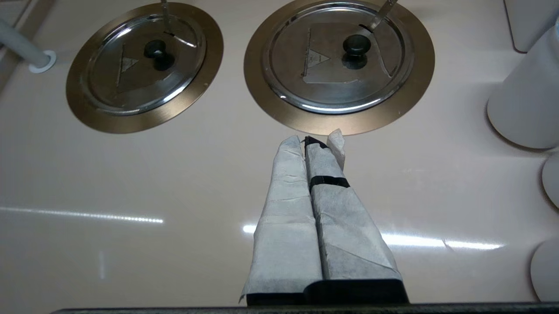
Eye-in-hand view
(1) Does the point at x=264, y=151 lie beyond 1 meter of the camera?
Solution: No
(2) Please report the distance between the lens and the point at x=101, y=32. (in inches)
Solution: Approx. 23 inches
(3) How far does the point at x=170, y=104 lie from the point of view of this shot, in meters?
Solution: Approx. 0.49 meters
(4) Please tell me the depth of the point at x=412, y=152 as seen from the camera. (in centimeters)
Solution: Approx. 40 centimeters
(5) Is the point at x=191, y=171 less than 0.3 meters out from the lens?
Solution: No
